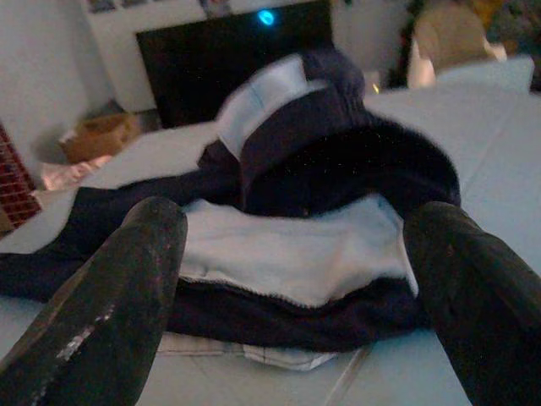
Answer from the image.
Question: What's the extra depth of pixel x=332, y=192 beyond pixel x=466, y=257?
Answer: 183 mm more distance.

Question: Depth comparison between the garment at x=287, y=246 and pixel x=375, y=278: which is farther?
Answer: The garment at x=287, y=246 is farther.

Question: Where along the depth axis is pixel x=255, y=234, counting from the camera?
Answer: I'd estimate 235 mm.

